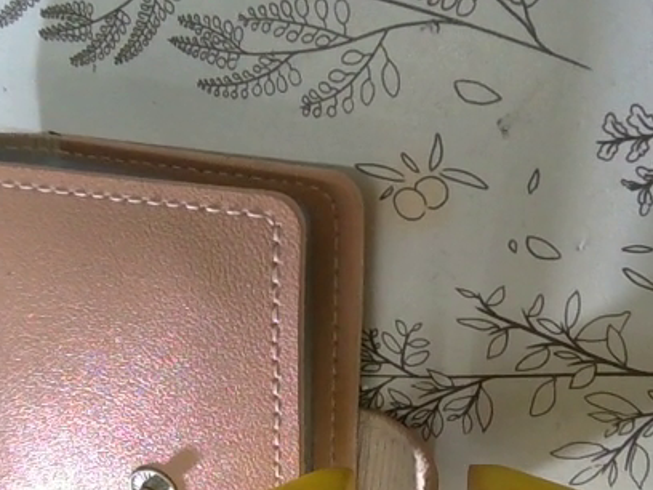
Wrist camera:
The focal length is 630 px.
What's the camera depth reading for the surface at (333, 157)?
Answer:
~10 cm
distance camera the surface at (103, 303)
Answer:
~10 cm
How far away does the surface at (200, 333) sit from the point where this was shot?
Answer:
~9 cm
